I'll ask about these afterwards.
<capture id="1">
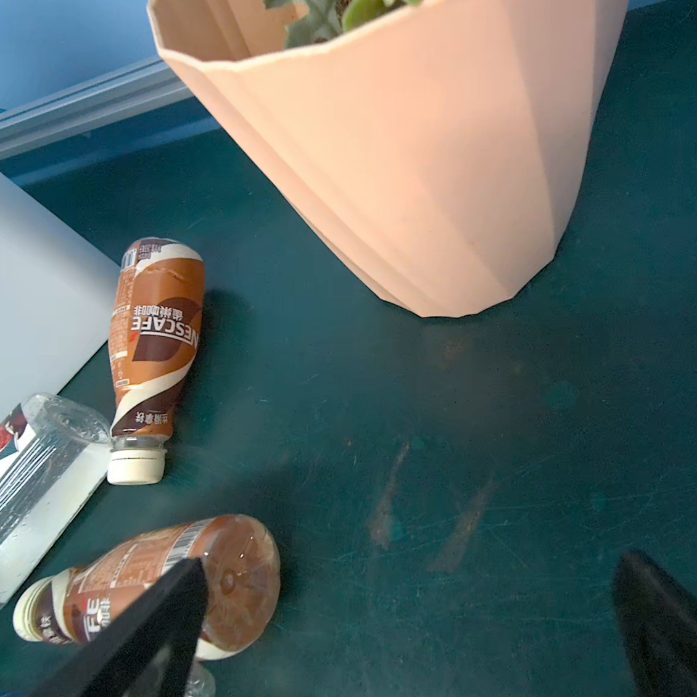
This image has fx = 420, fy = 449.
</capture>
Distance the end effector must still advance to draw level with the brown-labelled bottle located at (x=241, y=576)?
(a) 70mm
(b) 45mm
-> (a) 70mm
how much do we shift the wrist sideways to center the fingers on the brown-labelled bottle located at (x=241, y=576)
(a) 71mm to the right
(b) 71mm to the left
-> (b) 71mm to the left
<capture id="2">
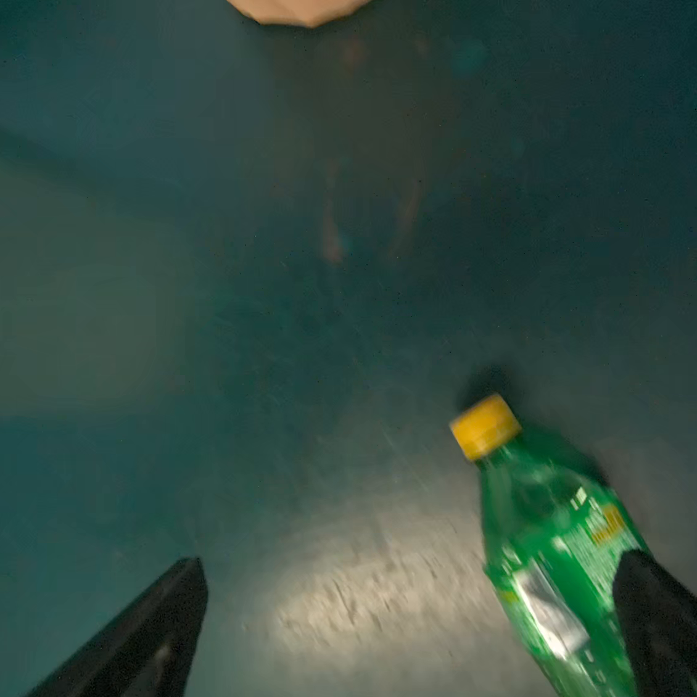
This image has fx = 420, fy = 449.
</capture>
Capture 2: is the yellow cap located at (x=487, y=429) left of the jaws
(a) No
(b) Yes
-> (a) No
